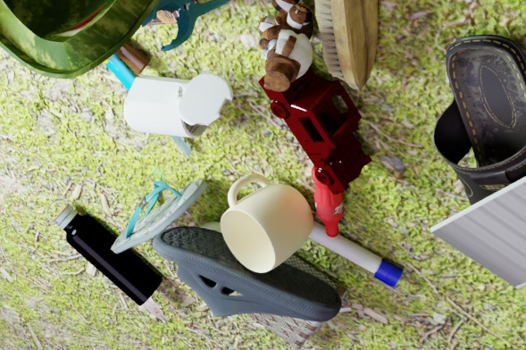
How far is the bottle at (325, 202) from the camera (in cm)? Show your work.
Edge pixels: (318, 169), (326, 232)
Real span parallel to the image plane ~ 8.1 cm
Span in pixels = sqrt((326 - 318)**2 + (232 - 169)**2) = 64 px
Focal length ~ 820 px
Depth = focal length * real span / span in pixels = 820 * 8.1 / 64 = 103.8 cm
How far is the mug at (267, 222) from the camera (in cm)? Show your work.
Edge pixels: (232, 183), (292, 255)
Real span parallel to the image plane ~ 12.2 cm
Span in pixels = sqrt((292 - 232)**2 + (255 - 183)**2) = 94 px
Depth = focal length * real span / span in pixels = 820 * 12.2 / 94 = 106.4 cm
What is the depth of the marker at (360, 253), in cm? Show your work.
Edge pixels: (311, 230), (399, 279)
Real span parallel to the image plane ~ 13.4 cm
Span in pixels = sqrt((399 - 311)**2 + (279 - 230)**2) = 101 px
Depth = focal length * real span / span in pixels = 820 * 13.4 / 101 = 108.8 cm
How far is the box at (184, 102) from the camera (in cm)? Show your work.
Edge pixels: (125, 98), (232, 98)
Real span parallel to the image plane ~ 13.7 cm
Span in pixels = 232 - 125 = 107 px
Depth = focal length * real span / span in pixels = 820 * 13.7 / 107 = 105.0 cm
